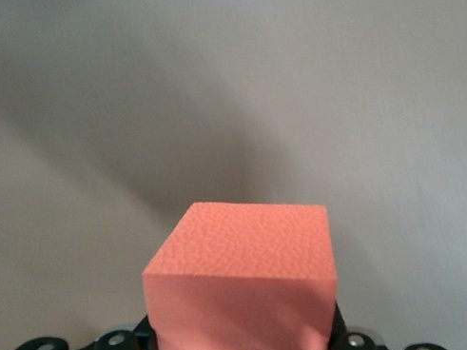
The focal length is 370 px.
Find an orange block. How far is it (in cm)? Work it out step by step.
Location: (239, 283)
Opposite edges: (146, 302), (334, 302)
Span in the image = 334 - 146 = 188 px
Physical span ≈ 5.9 cm
Depth = focal length · physical span / span in the image = 370 · 5.9 / 188 = 11.6 cm
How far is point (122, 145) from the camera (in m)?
0.230
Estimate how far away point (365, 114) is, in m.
0.217
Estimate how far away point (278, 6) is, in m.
0.205
